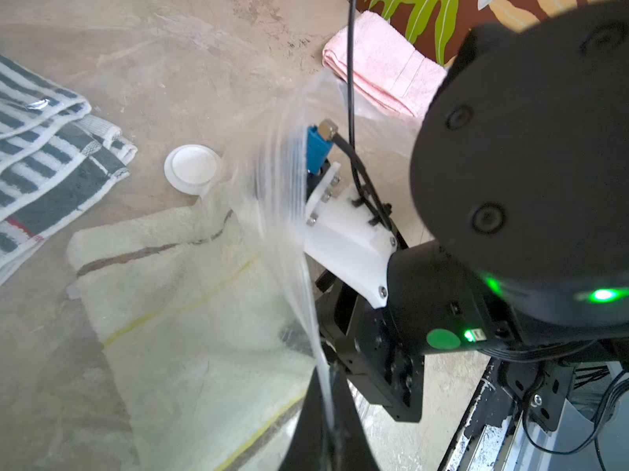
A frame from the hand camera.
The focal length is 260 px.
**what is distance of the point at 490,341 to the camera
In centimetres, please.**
11.4 cm

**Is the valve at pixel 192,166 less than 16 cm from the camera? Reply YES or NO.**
NO

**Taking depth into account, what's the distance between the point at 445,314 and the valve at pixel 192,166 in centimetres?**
27.8 cm

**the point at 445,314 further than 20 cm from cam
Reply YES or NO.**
NO

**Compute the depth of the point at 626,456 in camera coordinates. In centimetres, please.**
27.5 cm

